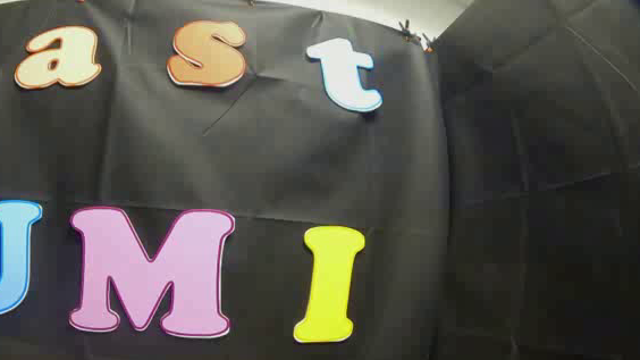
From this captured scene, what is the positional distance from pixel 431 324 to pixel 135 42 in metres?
1.20

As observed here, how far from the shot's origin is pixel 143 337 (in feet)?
2.06

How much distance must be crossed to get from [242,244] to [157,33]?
0.69 m

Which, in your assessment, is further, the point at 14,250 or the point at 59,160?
the point at 59,160

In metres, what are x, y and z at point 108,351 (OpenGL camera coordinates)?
(-0.426, -0.414, -0.585)

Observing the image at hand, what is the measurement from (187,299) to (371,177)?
594 millimetres

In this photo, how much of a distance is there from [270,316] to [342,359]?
0.800ft

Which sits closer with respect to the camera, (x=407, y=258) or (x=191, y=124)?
(x=191, y=124)

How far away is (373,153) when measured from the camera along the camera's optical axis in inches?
40.16

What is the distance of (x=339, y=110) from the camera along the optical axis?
39.97 inches

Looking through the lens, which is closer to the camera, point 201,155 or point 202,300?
point 202,300

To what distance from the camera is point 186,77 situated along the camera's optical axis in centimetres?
85.2

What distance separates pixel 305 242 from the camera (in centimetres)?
85.3

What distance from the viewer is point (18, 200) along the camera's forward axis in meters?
0.58

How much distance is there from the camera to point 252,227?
0.80m

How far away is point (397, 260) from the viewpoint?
954 mm

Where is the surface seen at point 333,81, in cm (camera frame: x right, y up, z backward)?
(5.9, 32.6, -104.6)

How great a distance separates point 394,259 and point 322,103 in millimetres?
501

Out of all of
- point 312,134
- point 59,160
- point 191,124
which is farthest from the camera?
point 312,134

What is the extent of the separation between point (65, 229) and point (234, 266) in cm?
38.9

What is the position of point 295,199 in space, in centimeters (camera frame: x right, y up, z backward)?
(-5.9, -5.2, -87.3)

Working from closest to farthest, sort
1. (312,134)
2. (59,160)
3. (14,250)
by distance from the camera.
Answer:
(14,250) < (59,160) < (312,134)

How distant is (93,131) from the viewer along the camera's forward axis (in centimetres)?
70.7
